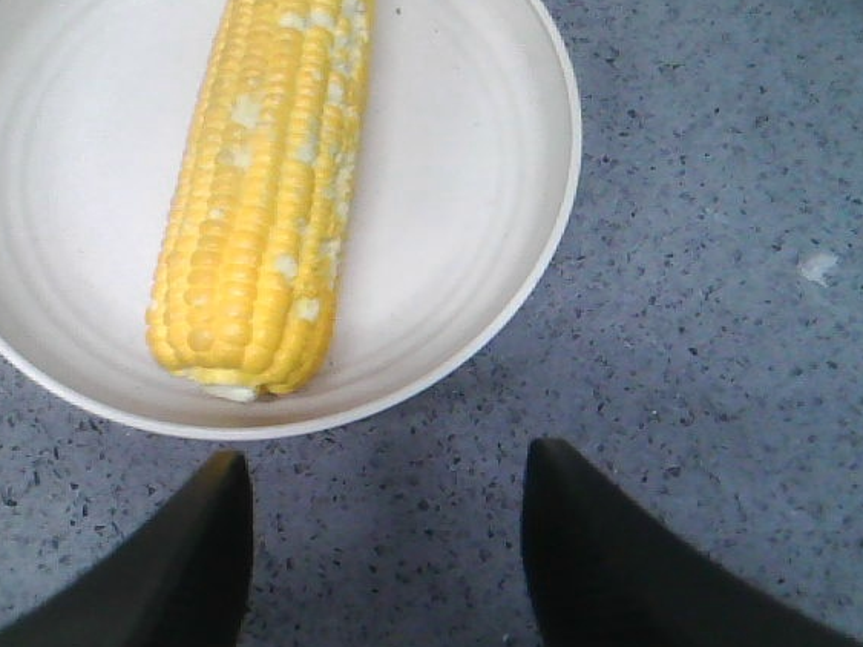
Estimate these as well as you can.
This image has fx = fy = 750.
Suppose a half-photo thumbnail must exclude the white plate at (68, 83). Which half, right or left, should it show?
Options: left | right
right
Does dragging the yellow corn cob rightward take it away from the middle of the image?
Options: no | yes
no
